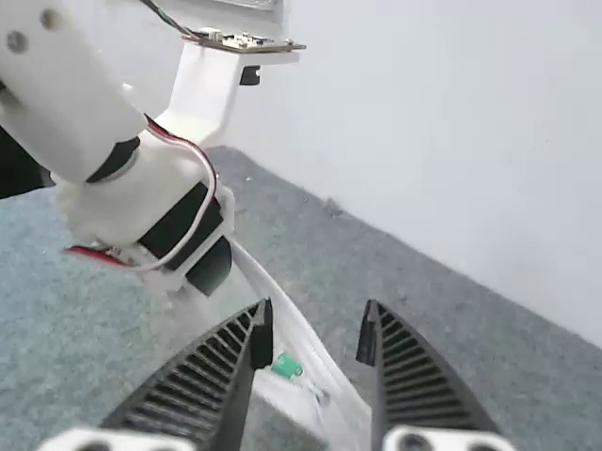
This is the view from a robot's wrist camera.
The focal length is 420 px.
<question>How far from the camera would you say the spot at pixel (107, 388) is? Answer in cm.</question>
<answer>32.3 centimetres</answer>
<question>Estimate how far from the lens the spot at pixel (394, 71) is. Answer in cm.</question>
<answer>46.2 centimetres</answer>
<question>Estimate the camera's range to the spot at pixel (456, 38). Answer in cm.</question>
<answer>40.8 centimetres</answer>
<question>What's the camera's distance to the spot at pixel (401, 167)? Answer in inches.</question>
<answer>19.3 inches</answer>
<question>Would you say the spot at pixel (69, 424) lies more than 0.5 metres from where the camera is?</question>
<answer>No</answer>
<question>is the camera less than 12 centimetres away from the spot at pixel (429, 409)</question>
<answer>Yes</answer>
